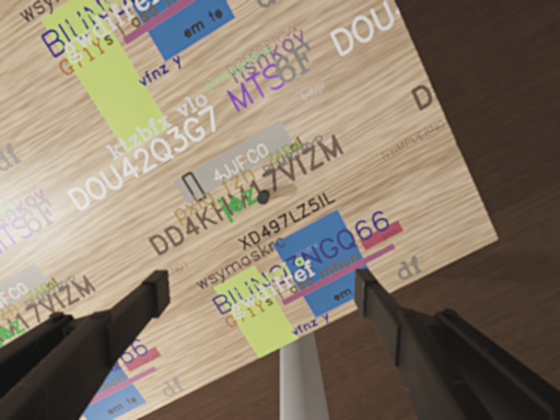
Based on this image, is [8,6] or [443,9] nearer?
[8,6]

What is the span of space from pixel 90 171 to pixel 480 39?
1480 millimetres

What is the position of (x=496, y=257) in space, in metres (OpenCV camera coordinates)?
(1.002, 0.221, 1.380)

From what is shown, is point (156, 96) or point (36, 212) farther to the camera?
point (36, 212)

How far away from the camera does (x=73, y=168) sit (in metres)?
0.394

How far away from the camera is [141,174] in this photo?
395 millimetres

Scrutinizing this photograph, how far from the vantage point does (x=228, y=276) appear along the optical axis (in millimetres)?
422

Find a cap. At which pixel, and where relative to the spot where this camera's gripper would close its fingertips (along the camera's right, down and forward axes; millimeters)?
(264,197), offset (-10, -56, 213)

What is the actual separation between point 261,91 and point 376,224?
0.762 ft

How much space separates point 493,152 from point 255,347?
53.51 inches

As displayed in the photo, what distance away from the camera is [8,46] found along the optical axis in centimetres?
36.6

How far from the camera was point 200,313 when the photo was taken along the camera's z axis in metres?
0.434

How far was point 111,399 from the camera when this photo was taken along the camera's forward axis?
0.462m

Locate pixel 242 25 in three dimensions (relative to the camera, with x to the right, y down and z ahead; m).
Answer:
(-0.046, -0.223, 0.360)

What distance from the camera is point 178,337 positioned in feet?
1.447

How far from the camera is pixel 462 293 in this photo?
55.72 inches

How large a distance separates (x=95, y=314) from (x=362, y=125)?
35.6 cm
